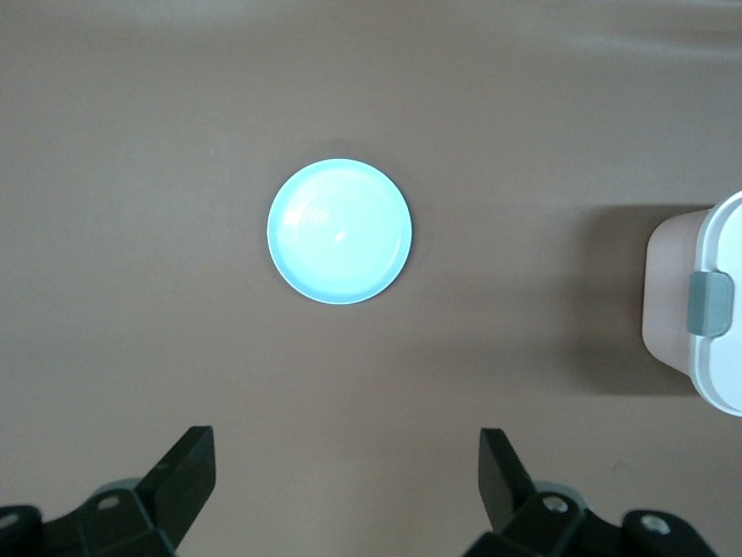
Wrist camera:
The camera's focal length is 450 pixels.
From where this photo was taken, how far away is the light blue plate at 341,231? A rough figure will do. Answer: Looks like 0.59 m.
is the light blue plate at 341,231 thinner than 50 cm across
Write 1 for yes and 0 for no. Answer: 1
